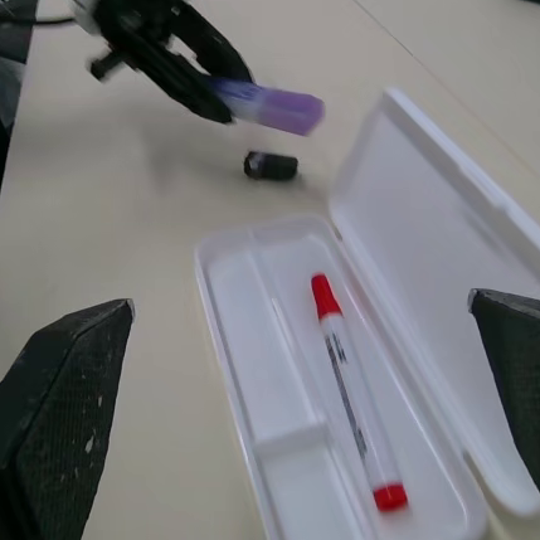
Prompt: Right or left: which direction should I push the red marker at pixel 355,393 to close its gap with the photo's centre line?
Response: Left.

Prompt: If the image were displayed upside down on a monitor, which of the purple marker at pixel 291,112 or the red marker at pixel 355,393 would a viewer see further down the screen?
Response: The purple marker.

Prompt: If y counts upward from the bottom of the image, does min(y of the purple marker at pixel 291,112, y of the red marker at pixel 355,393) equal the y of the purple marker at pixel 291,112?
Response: No.

